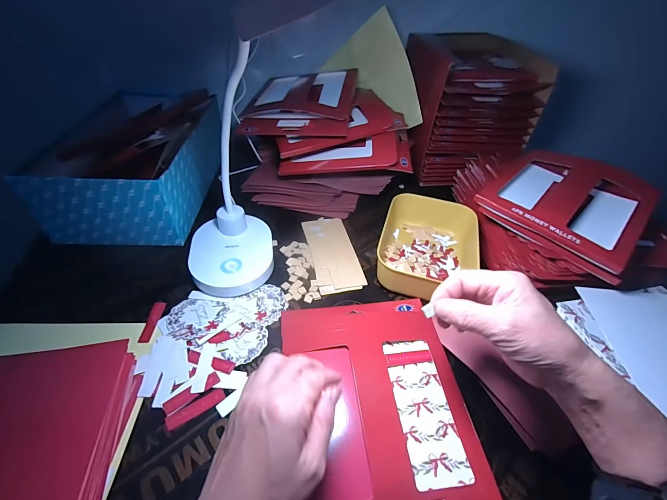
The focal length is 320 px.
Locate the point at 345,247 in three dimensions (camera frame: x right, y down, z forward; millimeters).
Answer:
(19, -3, 526)

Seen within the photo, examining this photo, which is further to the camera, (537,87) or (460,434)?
(537,87)

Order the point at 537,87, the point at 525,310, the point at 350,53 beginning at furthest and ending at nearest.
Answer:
the point at 350,53
the point at 537,87
the point at 525,310

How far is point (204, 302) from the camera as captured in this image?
17.19 inches

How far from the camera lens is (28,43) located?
0.508 m

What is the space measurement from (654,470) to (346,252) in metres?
0.392

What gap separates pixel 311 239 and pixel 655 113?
0.696 metres

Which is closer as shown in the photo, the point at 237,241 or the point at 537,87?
the point at 237,241

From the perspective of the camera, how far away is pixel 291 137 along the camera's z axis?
0.570 metres

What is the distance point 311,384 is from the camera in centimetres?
22.9

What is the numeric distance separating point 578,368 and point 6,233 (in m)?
0.680

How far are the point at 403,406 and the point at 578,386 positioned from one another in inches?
6.45

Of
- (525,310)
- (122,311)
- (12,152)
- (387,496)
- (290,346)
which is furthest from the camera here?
(12,152)

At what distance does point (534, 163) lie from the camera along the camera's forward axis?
557mm

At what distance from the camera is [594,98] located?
2.494 ft

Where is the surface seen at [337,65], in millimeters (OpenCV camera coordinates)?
(8, -404, 708)

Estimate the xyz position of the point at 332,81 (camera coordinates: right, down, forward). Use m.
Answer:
(-0.002, -0.349, 0.670)

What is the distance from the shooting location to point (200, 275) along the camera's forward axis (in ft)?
1.455

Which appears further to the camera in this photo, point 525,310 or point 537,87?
point 537,87

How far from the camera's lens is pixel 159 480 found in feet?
0.961

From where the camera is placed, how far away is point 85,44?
590 mm

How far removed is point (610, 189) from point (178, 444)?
0.682 metres

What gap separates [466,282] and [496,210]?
237mm
